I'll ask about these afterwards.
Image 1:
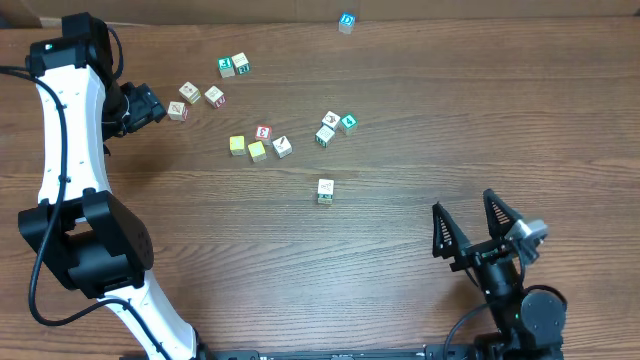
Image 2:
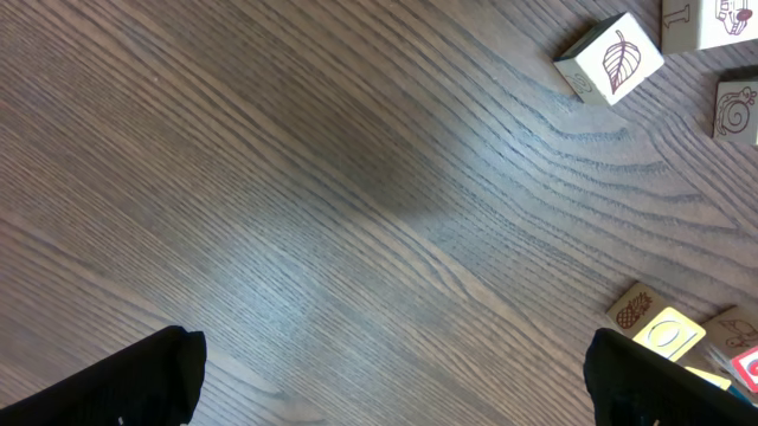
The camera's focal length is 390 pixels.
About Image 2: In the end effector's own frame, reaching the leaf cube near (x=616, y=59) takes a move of 4 in right, 2 in up and 5 in forward.
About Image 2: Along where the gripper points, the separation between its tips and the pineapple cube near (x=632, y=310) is 4 in.
